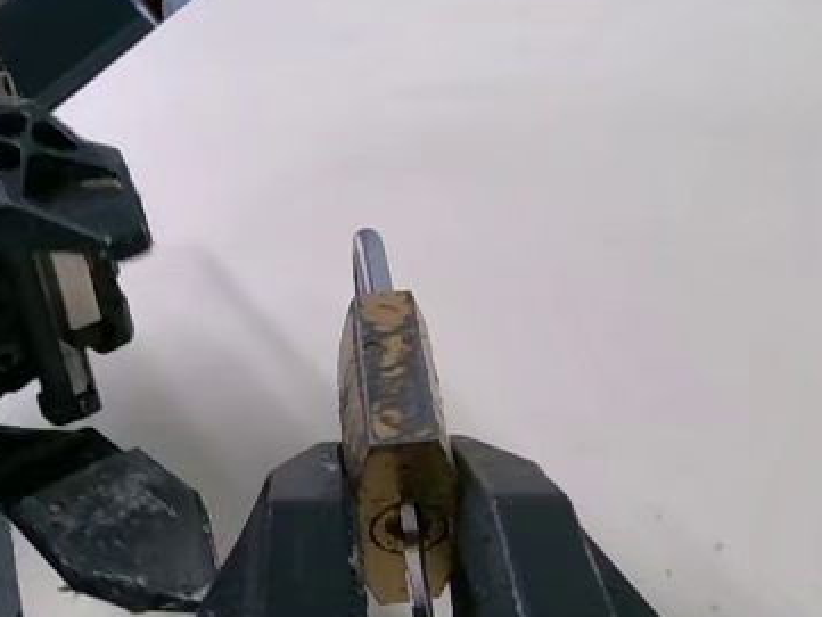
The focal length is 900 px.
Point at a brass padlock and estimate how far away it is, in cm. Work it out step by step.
Position in the image: (395, 429)
Edge pixels: (344, 465), (452, 450)
Apparent span = √((452 − 344)² + (465 − 450)²) = 109 px
True span ≈ 1.1 cm
Depth = focal length × true span ÷ apparent span = 900 × 1.1 ÷ 109 = 9.1 cm
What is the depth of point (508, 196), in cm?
29.8
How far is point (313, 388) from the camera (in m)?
0.292
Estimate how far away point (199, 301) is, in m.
0.368
